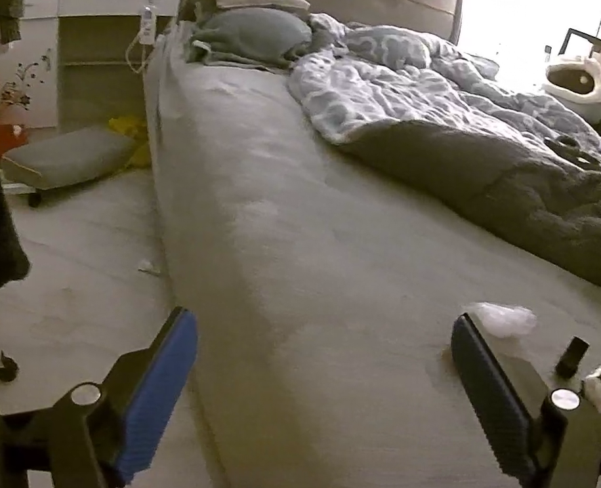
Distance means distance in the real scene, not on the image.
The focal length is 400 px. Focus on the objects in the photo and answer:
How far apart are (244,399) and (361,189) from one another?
1.033ft

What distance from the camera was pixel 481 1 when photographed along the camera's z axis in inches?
78.79

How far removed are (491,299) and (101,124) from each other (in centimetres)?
163.6

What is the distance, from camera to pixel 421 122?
0.536 metres

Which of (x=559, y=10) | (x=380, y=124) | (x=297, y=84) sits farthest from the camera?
(x=559, y=10)

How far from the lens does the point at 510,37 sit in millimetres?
2062

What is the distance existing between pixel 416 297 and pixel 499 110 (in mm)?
1083

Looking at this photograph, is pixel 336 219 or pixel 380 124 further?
pixel 380 124

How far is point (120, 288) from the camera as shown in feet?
2.899

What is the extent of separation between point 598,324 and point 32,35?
5.707ft

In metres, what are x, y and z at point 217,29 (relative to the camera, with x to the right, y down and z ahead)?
(-0.268, -0.661, 1.109)

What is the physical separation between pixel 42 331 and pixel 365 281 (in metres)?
0.722

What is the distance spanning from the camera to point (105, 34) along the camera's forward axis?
1.325 m

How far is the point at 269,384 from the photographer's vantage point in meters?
0.341

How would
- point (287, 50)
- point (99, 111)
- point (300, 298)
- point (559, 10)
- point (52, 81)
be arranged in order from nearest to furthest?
point (300, 298) < point (287, 50) < point (52, 81) < point (99, 111) < point (559, 10)

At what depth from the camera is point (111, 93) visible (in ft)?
4.895

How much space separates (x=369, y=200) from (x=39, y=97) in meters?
1.405

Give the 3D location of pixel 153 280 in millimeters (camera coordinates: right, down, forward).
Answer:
(-354, 92, 929)

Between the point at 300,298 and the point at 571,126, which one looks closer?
the point at 300,298

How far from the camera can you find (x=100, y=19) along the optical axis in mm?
1269

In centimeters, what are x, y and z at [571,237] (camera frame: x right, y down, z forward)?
(35.5, -0.1, 44.5)

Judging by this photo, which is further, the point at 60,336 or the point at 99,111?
the point at 99,111

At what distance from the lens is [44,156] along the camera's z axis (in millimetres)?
1076
